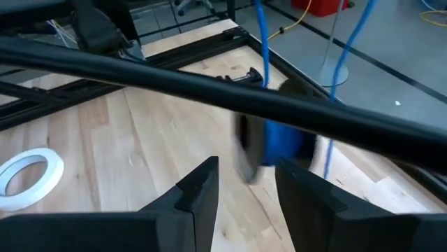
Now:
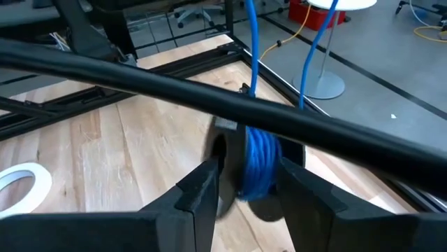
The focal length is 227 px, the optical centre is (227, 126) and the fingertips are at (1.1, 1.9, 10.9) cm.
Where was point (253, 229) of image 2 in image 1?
[265, 208]
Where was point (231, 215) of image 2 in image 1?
[244, 195]
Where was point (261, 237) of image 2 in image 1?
[273, 216]
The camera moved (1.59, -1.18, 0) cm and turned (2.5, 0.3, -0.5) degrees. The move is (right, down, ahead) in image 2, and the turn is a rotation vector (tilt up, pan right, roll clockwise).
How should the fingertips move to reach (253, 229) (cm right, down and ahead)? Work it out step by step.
In image 1: (265, 208)
Lens distortion: small, but the shift is too small to rely on once the turn is undone
Estimated depth ~ 32.8 cm
Right of the camera = (x - centre x) * depth / focal length = (253 - 227) * 32.8 / 227 = 3.8 cm
Down from the camera = (y - centre y) * depth / focal length = (229 - 126) * 32.8 / 227 = 14.9 cm
Offset = (right, down, depth) - fingertips = (3.8, 14.9, 32.8) - (1.1, 1.9, 10.9) = (2.7, 13.0, 21.9) cm
Between the fingers? no
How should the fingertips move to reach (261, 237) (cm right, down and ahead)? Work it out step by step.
In image 1: (273, 216)
Lens distortion: small
Corrected for the turn = (273, 216) rotated by (-2.5, -0.3, 0.5) degrees = (272, 228)
Disparity in x = 272 - 261 = 11 px
Pixels from centre = 272 - 227 = 45 px
Depth = (focal length * move right - pixels from centre * move ahead) / disparity = (227 * 1.59 - 45 * 0) / 11 = (360.93 - 0) / 11 = 360.93 / 11 = 32.8 cm
Right of the camera = (x - centre x) * depth / focal length = (261 - 227) * 32.8 / 227 = 4.9 cm
Down from the camera = (y - centre y) * depth / focal length = (237 - 126) * 32.8 / 227 = 16.0 cm
Offset = (right, down, depth) - fingertips = (4.9, 16.0, 32.8) - (1.1, 1.9, 10.9) = (3.8, 14.1, 21.9) cm
Between the fingers? no
